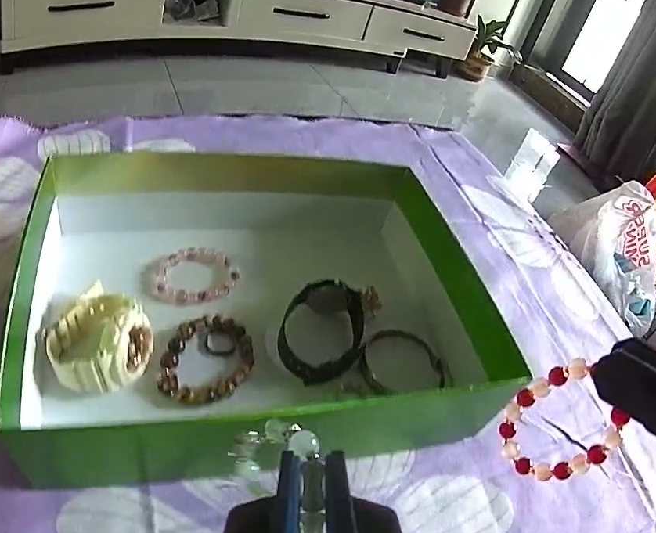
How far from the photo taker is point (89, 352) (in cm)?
23.2

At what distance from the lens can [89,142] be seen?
42.8 cm

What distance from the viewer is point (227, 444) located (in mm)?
206

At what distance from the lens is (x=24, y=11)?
1239 mm

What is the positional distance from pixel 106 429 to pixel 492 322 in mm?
226

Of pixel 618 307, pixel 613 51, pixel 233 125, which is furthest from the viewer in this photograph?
pixel 613 51

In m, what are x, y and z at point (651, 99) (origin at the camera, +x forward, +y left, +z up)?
(1.745, -1.464, 0.824)

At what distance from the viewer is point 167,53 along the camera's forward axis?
5.538 ft

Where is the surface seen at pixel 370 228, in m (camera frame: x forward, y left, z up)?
(0.417, -0.037, 0.034)

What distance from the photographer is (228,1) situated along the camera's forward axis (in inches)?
62.37

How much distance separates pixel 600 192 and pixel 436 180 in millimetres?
1775

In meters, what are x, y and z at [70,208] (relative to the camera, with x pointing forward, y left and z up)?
(0.316, 0.186, 0.048)

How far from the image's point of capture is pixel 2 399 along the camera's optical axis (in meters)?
0.165

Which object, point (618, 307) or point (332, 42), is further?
point (332, 42)

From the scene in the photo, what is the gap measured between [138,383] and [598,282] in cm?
108.1

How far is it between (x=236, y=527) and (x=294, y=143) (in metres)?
0.464

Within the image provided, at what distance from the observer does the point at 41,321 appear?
0.259 metres

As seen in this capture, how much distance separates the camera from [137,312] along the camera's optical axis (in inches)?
10.01

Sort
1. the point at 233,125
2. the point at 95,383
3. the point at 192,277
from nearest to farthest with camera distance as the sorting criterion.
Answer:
the point at 95,383 → the point at 192,277 → the point at 233,125

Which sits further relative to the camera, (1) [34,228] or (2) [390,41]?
(2) [390,41]

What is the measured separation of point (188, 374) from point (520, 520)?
231mm

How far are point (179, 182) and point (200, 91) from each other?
1333mm

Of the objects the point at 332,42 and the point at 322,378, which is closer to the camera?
the point at 322,378
